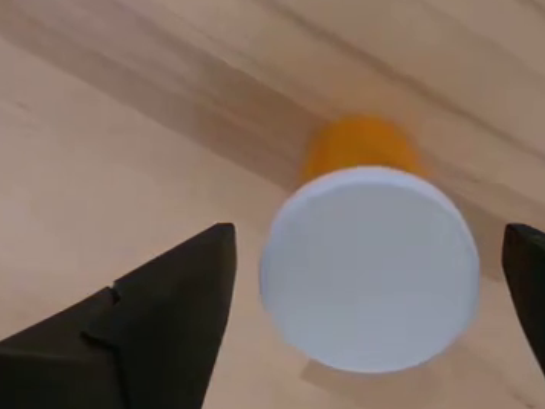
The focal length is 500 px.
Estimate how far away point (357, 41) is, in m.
0.15
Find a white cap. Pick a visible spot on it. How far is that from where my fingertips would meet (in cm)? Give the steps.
Where the fingertips would meet: at (377, 241), depth ≈ 10.9 cm
White cap: at (371, 255), depth ≈ 9.9 cm
Ahead = object depth − fingertip depth = 9.9 − 10.9 = -1.0 cm
Right of the fingertips ≈ -0.2 cm
Down from the fingertips ≈ 0.1 cm
Total distance = √(ahead² + right² + down²) = √((-1.0)² + (-0.2)² + 0.1²) = 1.0 cm
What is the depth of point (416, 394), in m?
0.19
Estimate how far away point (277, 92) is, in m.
0.16
